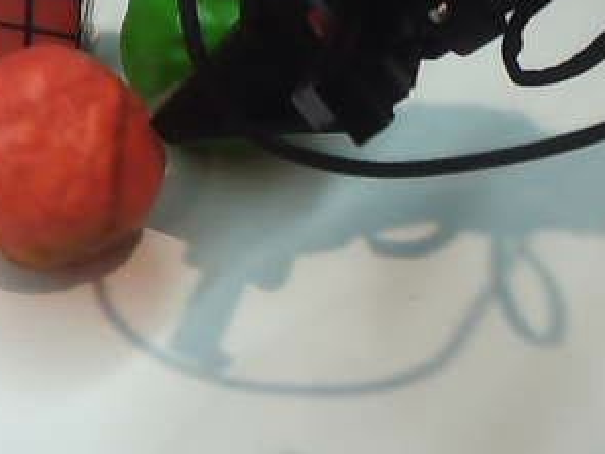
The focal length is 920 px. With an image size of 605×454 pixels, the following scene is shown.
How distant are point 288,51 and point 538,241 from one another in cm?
18.2

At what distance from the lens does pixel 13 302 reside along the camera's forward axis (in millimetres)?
322

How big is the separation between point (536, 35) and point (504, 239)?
156mm

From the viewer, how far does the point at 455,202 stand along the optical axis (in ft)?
1.319

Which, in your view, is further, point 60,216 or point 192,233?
point 192,233

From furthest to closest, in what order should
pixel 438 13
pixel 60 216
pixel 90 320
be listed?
pixel 90 320
pixel 60 216
pixel 438 13

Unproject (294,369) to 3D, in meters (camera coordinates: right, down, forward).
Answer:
(-0.003, 0.051, 0.330)

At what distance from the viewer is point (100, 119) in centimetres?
29.9

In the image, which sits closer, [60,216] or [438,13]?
[438,13]

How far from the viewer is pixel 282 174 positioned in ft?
1.276

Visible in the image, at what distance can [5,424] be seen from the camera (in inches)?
11.59

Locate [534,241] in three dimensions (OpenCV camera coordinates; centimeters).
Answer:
(10.1, 0.6, 39.7)

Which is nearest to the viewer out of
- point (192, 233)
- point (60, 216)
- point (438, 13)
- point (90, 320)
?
point (438, 13)

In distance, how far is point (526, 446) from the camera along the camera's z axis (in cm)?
33.2

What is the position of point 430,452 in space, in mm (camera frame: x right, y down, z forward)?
(45, 78, 321)

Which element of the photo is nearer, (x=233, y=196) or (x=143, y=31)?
(x=143, y=31)

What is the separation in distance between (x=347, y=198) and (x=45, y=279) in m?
0.127

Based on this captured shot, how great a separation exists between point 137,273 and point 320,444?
0.298 feet

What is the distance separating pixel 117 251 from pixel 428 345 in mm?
122

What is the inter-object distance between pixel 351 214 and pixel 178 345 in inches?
3.82

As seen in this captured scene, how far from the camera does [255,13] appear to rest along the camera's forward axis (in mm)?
260

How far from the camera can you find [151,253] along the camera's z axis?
1.141 ft

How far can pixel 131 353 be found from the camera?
320 mm
